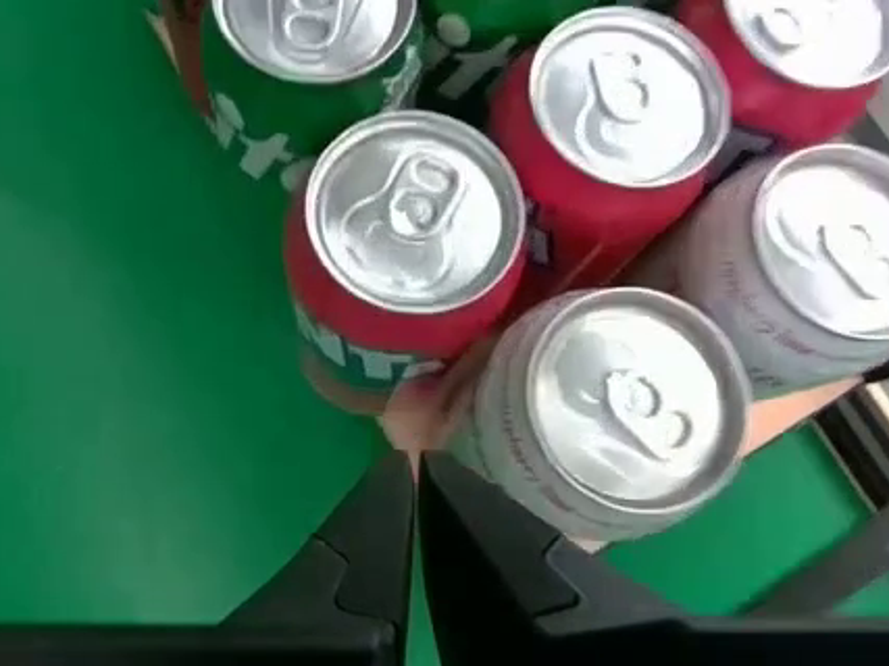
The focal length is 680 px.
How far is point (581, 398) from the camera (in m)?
0.160
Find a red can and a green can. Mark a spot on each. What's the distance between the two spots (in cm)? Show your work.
Red can: at (608, 105), depth ≈ 17.5 cm
Green can: at (313, 61), depth ≈ 17.3 cm
Difference in the image plane ≈ 7.7 cm
Depth difference = 17.5 - 17.3 = 0.2 cm
Total distance = √(difference in the image plane² + depth difference²) = √(7.7² + 0.2²) = 7.7 cm
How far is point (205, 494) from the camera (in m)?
0.310
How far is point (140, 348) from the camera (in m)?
0.322
